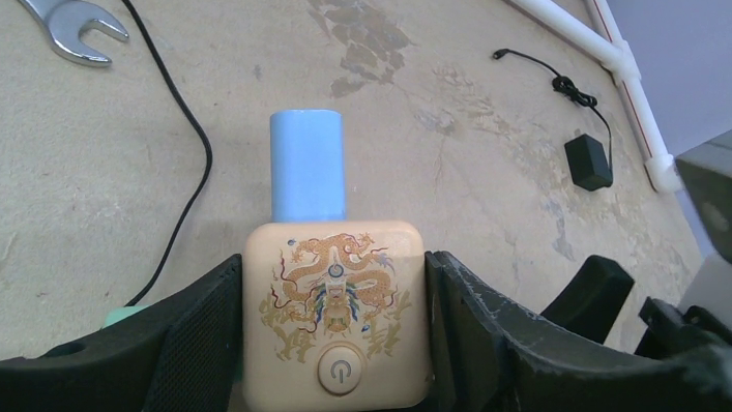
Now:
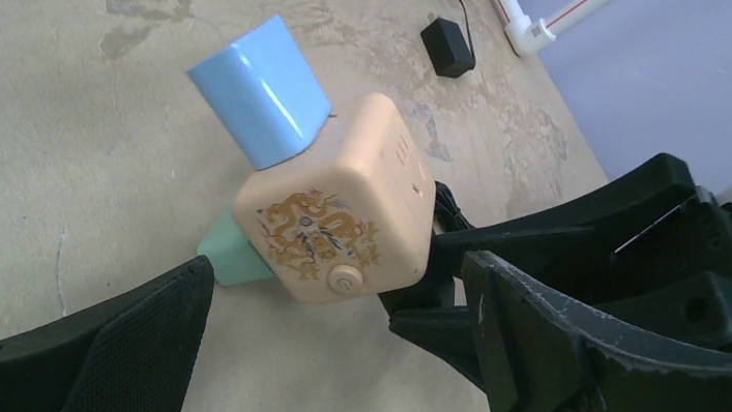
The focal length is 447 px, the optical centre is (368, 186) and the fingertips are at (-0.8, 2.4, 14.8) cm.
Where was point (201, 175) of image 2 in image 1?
[374, 196]
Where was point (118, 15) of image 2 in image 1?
[346, 69]
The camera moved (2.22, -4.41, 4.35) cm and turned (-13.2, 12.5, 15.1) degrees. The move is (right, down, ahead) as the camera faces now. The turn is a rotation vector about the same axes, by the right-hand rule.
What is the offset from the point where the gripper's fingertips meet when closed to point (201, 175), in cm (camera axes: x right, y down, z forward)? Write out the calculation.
Same point in image 1: (374, 196)
Lens distortion: small
Without the rotation = (374, 196) rotated by (13.2, -12.5, -15.1) degrees = (263, 103)
Shift in y = 103 − 175 = -72 px
Pixels from centre = 103 − 186 = -83 px
Depth = (focal length × move down − pixels from centre × move ahead) ÷ shift = (447 × (-4.41) − (-83) × 4.35) ÷ (-72) = (-1971.27 − (-361.05)) ÷ (-72) = -1610.22 ÷ (-72) = 22.4 cm
Right of the camera = (x − centre x) × depth ÷ focal length = (201 − 368) × 22.4 ÷ 447 = -8.4 cm
Down from the camera = (y − centre y) × depth ÷ focal length = (175 − 186) × 22.4 ÷ 447 = -0.6 cm
Offset = (right, down, depth) − fingertips = (-8.4, -0.6, 22.4) − (-0.8, 2.4, 14.8) = (-7.6, -3.0, 7.6) cm
Is that point where the fingertips would close? no
